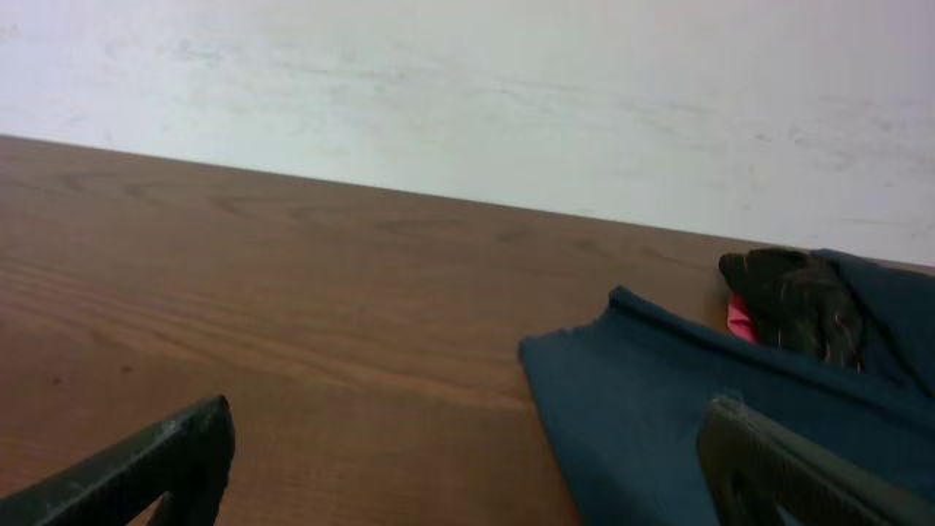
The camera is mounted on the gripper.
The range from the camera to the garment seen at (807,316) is 38.4 cm.
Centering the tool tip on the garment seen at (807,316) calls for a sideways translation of 27.9 cm to the right.
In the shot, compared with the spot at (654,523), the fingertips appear higher.
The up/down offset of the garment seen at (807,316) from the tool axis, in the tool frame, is 12.9 cm down.
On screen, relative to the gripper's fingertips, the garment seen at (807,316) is higher.
